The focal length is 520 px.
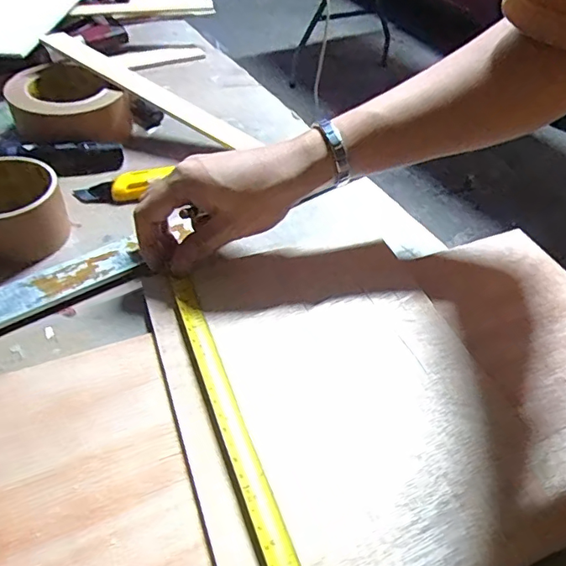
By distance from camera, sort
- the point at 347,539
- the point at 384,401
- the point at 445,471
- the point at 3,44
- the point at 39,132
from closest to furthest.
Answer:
the point at 347,539 < the point at 445,471 < the point at 384,401 < the point at 39,132 < the point at 3,44

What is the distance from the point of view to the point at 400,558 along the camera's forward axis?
26.5 centimetres

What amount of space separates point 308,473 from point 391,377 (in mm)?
89

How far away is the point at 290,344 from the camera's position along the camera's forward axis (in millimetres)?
361

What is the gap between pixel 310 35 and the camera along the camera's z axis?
7.700 feet

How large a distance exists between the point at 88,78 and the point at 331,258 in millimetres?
342

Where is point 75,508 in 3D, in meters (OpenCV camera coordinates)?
(-0.112, 0.121, 0.280)

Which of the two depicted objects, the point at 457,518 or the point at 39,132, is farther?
the point at 39,132

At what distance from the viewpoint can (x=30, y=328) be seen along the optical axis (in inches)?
14.51

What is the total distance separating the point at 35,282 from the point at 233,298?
0.148 metres

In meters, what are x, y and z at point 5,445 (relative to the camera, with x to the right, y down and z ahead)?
(-0.161, 0.094, 0.303)

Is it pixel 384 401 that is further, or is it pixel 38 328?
pixel 38 328

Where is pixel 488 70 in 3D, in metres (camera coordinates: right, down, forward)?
(0.145, -0.150, 0.363)

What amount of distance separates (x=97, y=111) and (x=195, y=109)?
0.377 feet

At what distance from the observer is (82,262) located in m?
0.407

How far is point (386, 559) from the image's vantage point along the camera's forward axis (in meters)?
0.264

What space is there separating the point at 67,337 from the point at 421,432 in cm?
25.0

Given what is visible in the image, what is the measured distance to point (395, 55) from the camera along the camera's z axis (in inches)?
104.67

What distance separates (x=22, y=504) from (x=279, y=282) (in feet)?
0.707

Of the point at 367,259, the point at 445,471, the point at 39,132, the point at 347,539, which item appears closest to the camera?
the point at 347,539

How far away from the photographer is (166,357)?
0.345 m

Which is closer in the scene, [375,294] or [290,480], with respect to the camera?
[290,480]

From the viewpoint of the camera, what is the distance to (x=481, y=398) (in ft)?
1.106
